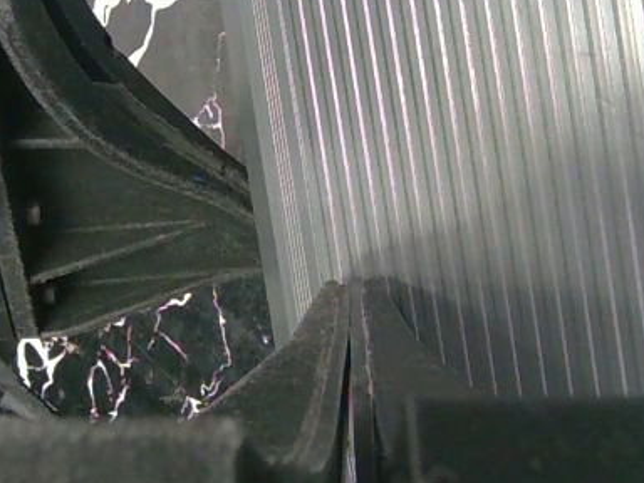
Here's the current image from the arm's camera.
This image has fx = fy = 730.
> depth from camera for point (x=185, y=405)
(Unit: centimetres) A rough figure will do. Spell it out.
thirty-two centimetres
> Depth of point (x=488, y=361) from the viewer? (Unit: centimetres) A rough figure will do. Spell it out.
fifteen centimetres
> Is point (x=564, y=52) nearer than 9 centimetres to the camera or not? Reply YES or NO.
NO
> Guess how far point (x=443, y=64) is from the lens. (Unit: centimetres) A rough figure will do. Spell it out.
fourteen centimetres
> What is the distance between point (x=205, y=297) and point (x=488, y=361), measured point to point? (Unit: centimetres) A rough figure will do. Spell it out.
eighteen centimetres
